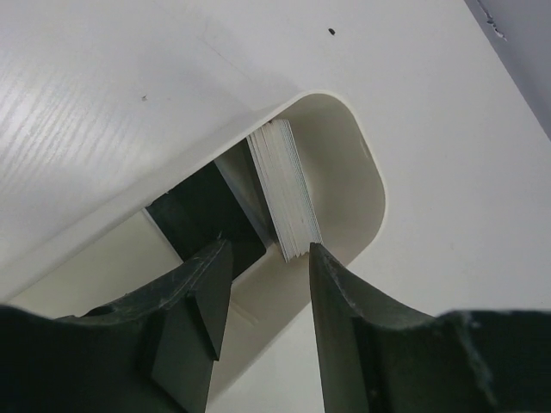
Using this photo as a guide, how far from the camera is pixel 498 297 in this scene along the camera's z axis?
461 mm

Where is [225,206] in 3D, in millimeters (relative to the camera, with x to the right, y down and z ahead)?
(-38, -3, 236)

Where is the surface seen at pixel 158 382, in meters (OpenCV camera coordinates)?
(-0.023, 0.033, 0.064)

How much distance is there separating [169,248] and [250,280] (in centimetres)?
6.1

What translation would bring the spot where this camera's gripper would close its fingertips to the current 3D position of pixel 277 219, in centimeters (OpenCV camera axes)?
(0.4, -1.0, 5.5)

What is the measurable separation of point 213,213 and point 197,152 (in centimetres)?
4.5

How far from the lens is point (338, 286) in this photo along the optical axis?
91mm

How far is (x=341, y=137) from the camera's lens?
0.212 m

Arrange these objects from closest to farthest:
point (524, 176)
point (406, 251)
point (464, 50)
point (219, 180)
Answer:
point (219, 180)
point (406, 251)
point (464, 50)
point (524, 176)

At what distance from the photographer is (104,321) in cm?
6.1

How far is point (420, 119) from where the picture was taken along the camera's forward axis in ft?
1.139

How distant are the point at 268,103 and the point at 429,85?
0.199 metres

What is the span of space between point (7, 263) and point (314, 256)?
0.169 m

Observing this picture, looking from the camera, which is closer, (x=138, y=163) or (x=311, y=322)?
(x=138, y=163)

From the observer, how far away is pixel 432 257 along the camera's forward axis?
0.374 m

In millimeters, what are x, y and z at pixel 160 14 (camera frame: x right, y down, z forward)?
(-74, -123, 209)

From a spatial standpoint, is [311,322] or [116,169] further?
[311,322]

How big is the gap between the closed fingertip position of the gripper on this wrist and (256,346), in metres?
0.064

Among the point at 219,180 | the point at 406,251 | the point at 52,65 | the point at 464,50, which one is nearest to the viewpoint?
the point at 52,65

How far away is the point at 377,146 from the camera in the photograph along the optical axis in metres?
0.318

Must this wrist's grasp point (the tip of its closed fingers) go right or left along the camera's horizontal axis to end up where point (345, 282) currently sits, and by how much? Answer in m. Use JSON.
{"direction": "right", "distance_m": 0.023}

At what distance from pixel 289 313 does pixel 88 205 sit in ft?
0.436

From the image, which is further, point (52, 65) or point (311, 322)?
point (311, 322)

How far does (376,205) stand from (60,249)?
18.8cm

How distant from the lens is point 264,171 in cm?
19.8

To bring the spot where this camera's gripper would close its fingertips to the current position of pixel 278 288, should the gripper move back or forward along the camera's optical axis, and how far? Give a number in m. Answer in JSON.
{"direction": "forward", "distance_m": 0.064}

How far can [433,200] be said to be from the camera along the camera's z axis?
368 millimetres
